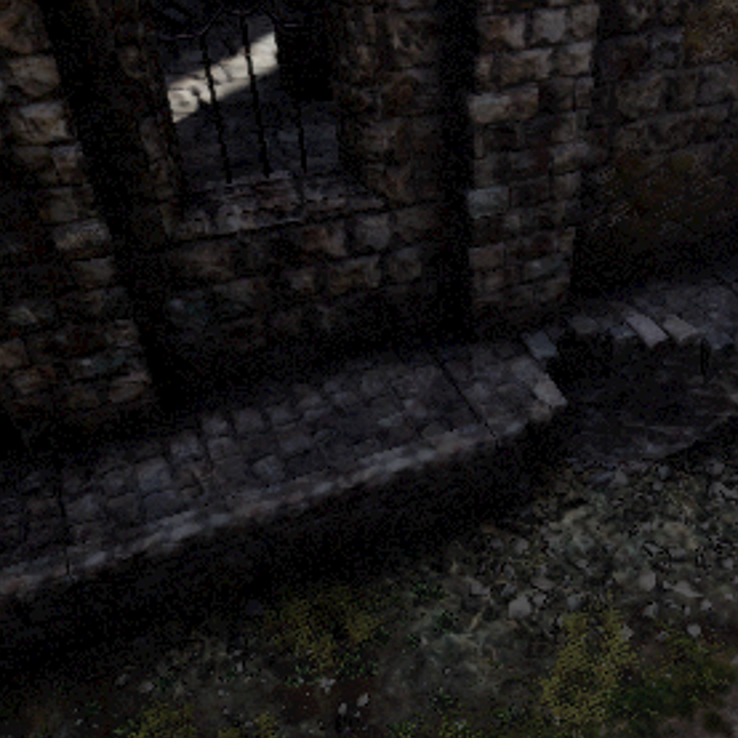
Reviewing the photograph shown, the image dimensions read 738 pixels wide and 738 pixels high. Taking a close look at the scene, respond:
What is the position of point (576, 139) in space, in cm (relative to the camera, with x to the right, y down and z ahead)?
(219, -234, 859)

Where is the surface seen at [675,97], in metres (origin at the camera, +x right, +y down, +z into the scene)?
(3.43, -2.99, 9.09)

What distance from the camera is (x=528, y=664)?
305 inches

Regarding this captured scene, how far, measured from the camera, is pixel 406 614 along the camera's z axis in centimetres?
826

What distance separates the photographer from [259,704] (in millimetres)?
7625

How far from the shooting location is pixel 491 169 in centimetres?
844

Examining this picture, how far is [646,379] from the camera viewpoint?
32.7 ft

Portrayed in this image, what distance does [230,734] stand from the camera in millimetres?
7333

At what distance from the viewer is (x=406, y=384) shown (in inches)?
366

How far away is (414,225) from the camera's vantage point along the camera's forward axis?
8914 millimetres

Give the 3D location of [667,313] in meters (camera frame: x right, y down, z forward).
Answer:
(3.71, -0.68, 10.03)

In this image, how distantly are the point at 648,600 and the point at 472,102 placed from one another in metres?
5.14

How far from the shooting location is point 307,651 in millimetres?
7896

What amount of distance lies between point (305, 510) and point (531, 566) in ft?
7.82

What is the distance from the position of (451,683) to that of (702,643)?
7.94 ft

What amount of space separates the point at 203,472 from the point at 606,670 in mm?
4221

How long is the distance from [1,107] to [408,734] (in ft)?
18.9
